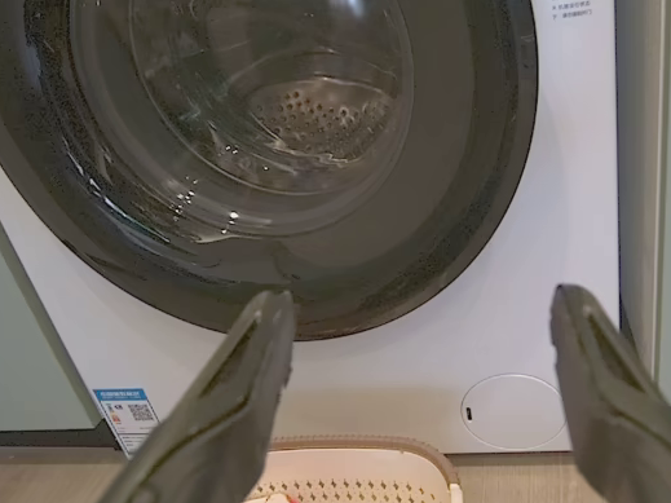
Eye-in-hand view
- the spot at (x=458, y=177) observed depth: 49 centimetres
- the spot at (x=341, y=457) observed depth: 61 centimetres
- the spot at (x=627, y=39) observed depth: 46 centimetres
- the spot at (x=477, y=490) observed depth: 70 centimetres
- the spot at (x=62, y=497) observed depth: 85 centimetres
- the spot at (x=23, y=193) observed depth: 61 centimetres
- camera-to-spot at (x=230, y=153) distance: 60 centimetres
- straight-line distance the spot at (x=341, y=457) to the spot at (x=23, y=193): 38 centimetres
